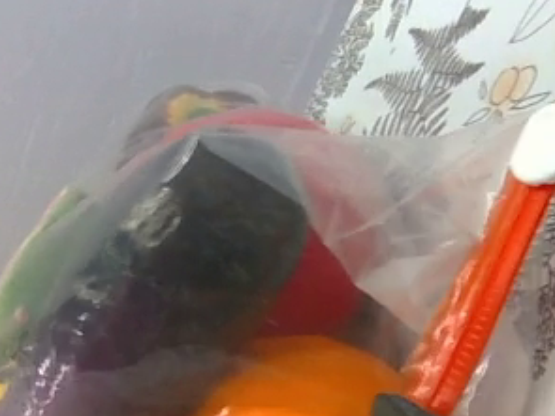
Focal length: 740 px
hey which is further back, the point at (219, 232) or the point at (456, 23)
point at (456, 23)

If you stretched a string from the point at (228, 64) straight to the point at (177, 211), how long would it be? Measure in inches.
8.9

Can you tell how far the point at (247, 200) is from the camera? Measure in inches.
6.2

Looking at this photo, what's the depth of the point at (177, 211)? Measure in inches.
6.1

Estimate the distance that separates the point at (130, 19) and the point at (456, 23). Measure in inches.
6.5

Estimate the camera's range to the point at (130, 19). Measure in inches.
14.0

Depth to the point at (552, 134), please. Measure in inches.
5.6

